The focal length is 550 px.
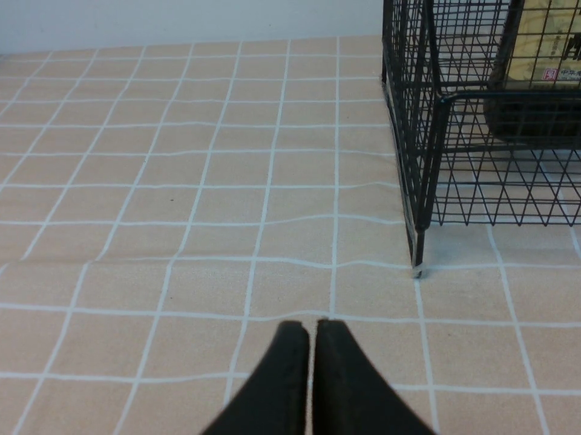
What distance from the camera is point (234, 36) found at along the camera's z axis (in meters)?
0.611

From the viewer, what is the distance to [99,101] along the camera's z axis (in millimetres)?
531

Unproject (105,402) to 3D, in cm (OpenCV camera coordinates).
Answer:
(-9.5, 9.6, 28.4)

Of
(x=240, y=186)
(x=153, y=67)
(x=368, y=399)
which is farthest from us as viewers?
(x=153, y=67)

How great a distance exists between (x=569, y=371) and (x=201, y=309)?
0.204 meters

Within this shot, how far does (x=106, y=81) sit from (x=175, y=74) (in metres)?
0.069

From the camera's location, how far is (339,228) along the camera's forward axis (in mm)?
375

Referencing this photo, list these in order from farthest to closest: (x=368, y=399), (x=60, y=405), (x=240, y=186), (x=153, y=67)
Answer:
1. (x=153, y=67)
2. (x=240, y=186)
3. (x=60, y=405)
4. (x=368, y=399)

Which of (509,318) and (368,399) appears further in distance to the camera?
(509,318)

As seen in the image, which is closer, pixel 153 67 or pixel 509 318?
pixel 509 318

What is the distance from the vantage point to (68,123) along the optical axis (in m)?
0.505

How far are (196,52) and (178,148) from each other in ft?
0.581

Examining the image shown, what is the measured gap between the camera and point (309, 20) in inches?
23.51

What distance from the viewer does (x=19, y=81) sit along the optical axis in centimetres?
56.9

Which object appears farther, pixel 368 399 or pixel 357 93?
pixel 357 93

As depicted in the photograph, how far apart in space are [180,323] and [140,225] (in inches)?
3.96

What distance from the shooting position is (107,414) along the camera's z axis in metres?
0.279

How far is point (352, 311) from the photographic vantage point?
12.53 inches

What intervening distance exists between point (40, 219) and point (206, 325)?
17.0 centimetres

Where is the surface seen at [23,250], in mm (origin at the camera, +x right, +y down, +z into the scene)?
(-182, 23, 378)

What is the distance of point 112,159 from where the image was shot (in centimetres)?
45.7

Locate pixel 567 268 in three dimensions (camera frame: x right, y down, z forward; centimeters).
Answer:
(16.9, 3.1, 33.3)

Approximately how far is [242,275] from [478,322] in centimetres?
14.4
